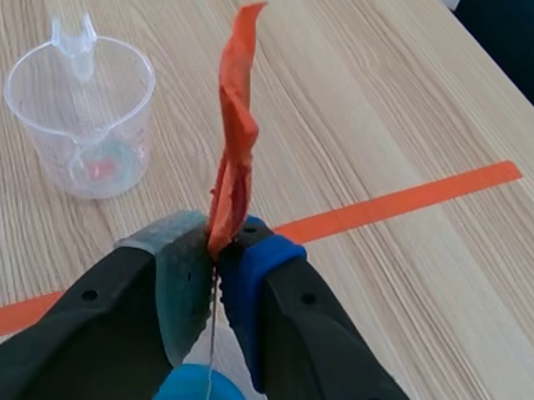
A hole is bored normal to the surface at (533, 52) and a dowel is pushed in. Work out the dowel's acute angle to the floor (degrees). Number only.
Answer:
12
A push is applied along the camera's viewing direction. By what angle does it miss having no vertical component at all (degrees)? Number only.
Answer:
55
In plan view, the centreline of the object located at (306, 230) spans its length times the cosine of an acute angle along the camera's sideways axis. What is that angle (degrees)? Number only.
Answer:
21
